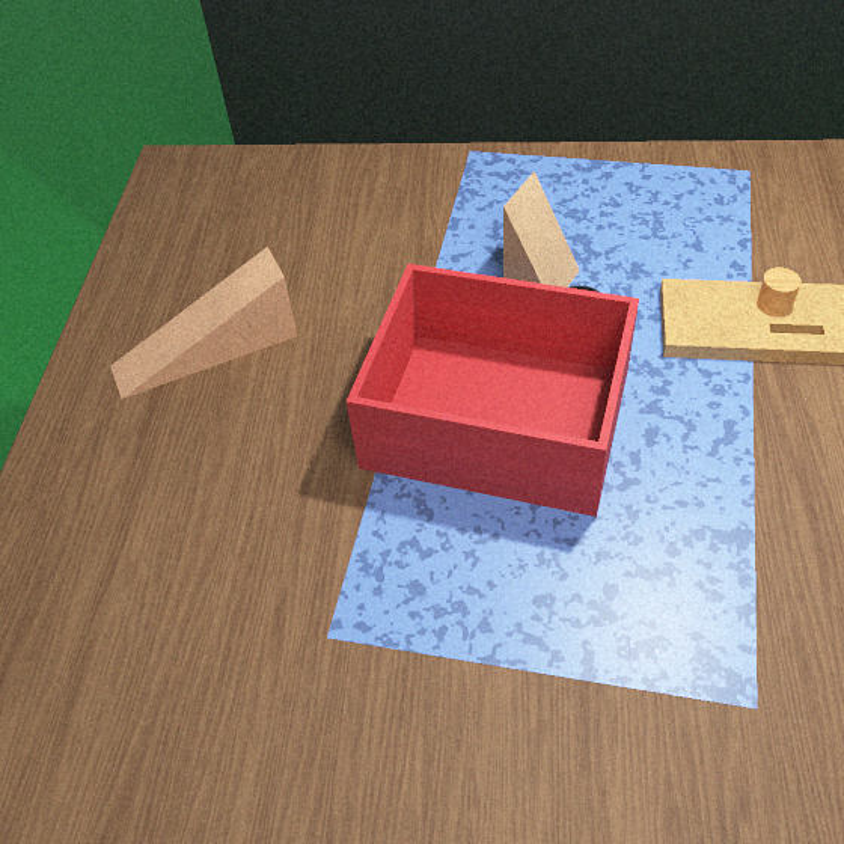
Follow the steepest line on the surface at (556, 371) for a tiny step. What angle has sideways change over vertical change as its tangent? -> 90 deg
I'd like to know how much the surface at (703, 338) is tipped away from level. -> 2 deg
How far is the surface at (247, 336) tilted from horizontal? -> 90 deg
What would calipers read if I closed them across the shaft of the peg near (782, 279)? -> 2.8 cm
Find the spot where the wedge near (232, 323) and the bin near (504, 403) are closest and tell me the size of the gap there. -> 9.4 cm
